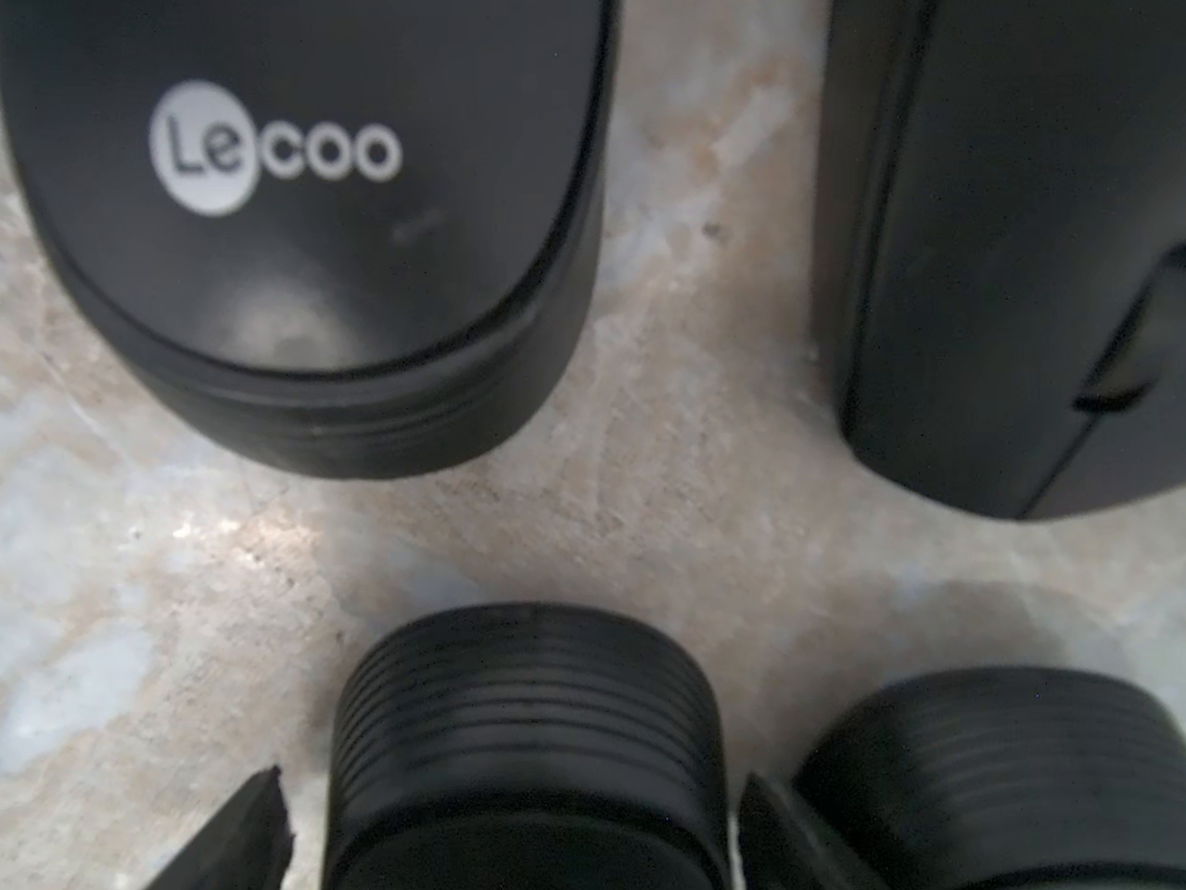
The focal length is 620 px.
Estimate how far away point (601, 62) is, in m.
0.057
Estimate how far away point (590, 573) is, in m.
0.097
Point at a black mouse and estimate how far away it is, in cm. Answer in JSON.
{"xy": [303, 92], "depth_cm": 5.4}
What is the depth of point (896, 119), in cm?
6.2
